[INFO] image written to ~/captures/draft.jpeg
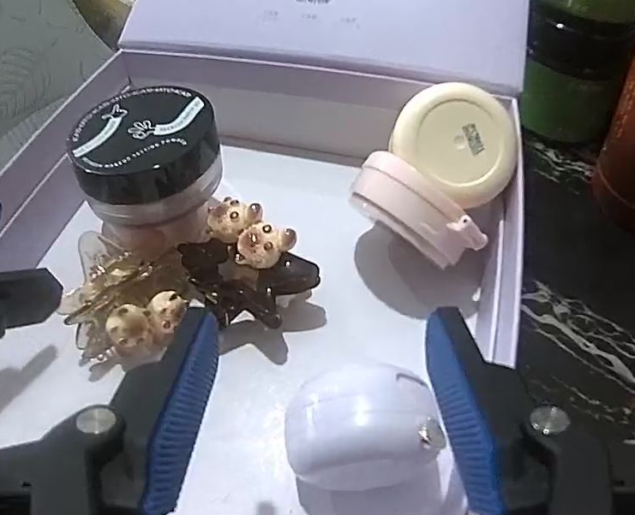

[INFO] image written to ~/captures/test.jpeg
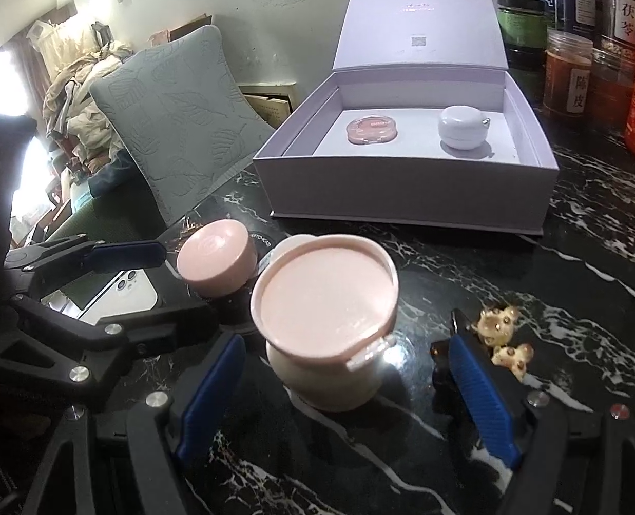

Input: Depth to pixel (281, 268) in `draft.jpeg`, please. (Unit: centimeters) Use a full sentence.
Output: The distance between the lens and pixel (281, 268) in `draft.jpeg` is 21.0 centimeters.
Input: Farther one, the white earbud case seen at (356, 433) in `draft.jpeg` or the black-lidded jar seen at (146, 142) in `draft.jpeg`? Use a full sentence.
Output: Comparing how far the white earbud case seen at (356, 433) in `draft.jpeg` and the black-lidded jar seen at (146, 142) in `draft.jpeg` are from the camera, the farther is the black-lidded jar.
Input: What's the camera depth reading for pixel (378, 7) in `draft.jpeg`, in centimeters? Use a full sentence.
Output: Pixel (378, 7) in `draft.jpeg` appears at a camera distance of 24.6 centimeters.
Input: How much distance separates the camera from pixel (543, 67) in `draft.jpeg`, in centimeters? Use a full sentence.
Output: The camera is separated from pixel (543, 67) in `draft.jpeg` by 26.5 centimeters.
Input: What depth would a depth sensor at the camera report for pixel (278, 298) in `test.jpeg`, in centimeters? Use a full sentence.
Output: The camera sees pixel (278, 298) in `test.jpeg` at a depth of 12.7 centimeters.
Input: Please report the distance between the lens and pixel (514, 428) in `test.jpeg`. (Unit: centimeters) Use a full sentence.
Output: Relative to the camera, pixel (514, 428) in `test.jpeg` sits at a depth of 6.1 centimeters.
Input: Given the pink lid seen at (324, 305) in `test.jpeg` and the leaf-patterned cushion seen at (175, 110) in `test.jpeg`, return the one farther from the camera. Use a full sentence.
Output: Comparing how far the pink lid seen at (324, 305) in `test.jpeg` and the leaf-patterned cushion seen at (175, 110) in `test.jpeg` are from the camera, the farther is the leaf-patterned cushion.
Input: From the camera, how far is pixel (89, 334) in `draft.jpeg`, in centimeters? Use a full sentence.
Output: Pixel (89, 334) in `draft.jpeg` has a depth from the camera of 21.7 centimeters.
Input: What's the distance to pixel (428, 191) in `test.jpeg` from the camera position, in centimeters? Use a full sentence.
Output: The camera is separated from pixel (428, 191) in `test.jpeg` by 20.5 centimeters.
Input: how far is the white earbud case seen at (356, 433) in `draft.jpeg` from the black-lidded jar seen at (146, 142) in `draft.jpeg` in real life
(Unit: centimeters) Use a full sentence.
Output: In the real scene, the black-lidded jar seen at (146, 142) in `draft.jpeg` and the white earbud case seen at (356, 433) in `draft.jpeg` are separated by 14.1 centimeters, point to point.
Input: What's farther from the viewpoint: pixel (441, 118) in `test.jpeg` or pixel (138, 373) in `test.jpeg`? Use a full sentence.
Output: Between pixel (138, 373) in `test.jpeg` and pixel (441, 118) in `test.jpeg`, the one that lies farther from the camera is pixel (441, 118) in `test.jpeg`.
